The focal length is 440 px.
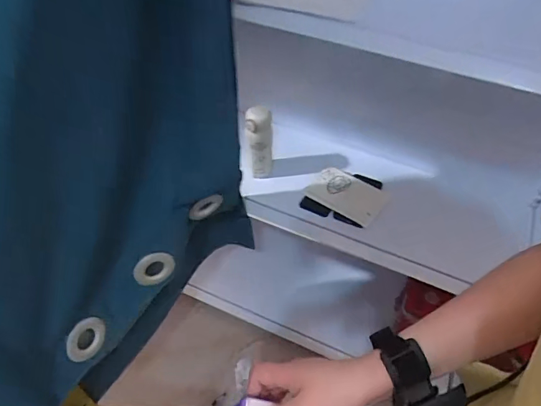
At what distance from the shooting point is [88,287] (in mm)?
772

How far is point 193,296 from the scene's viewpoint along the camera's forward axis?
1.422 m

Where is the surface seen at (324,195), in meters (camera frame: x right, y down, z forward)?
(0.132, -0.017, 1.079)

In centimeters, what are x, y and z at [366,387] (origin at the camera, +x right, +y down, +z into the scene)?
(8.4, 16.0, 38.5)

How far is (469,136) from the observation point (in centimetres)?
102.4

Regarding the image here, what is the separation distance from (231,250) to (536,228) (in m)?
0.823

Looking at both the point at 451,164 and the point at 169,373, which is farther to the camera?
the point at 169,373

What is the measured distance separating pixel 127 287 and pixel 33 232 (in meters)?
0.198

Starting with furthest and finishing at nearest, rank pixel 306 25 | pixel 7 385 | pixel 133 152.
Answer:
pixel 133 152
pixel 306 25
pixel 7 385

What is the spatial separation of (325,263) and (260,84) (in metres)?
0.623

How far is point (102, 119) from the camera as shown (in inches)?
28.44

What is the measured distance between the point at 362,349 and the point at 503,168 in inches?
25.24

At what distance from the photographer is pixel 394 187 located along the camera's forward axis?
1077 mm

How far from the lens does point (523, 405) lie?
302 mm

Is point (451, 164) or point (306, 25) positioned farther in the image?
point (451, 164)

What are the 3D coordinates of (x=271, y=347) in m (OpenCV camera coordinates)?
(0.002, 0.459, 1.408)

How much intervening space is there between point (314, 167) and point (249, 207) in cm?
20.4

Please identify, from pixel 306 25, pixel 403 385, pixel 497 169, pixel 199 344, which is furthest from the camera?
pixel 199 344

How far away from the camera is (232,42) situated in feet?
2.842

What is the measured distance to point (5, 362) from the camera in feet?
2.003

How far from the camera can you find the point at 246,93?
1100 mm

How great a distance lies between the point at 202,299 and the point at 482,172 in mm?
893
